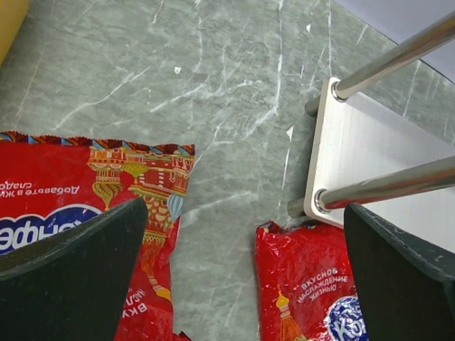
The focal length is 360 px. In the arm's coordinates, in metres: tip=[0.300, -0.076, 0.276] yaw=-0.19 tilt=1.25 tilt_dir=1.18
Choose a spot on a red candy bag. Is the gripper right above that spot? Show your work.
Red candy bag: at (314, 334)
Where the gripper would land: (120, 250)
Gap right in the image ≈ 0.224 m
Gap up in the image ≈ -0.087 m
Image right, in the arm's axes = (cos(yaw), sin(yaw)) = (cos(-0.19), sin(-0.19)) = (0.982, -0.189)
Image up, in the arm's axes = (-sin(yaw), cos(yaw)) = (0.189, 0.982)
Move = gap right × image right + gap up × image up = 0.224 × (0.982, -0.189) + (-0.087) × (0.189, 0.982) = (0.204, -0.128) m
Target = tip + move = (0.300, -0.076) + (0.204, -0.128) = (0.504, -0.204) m
Distance to move = √(0.204² + (-0.128)²) = 0.241 m
Lined up (within 0.02 m)? 0.241 ≥ 0.02, so no
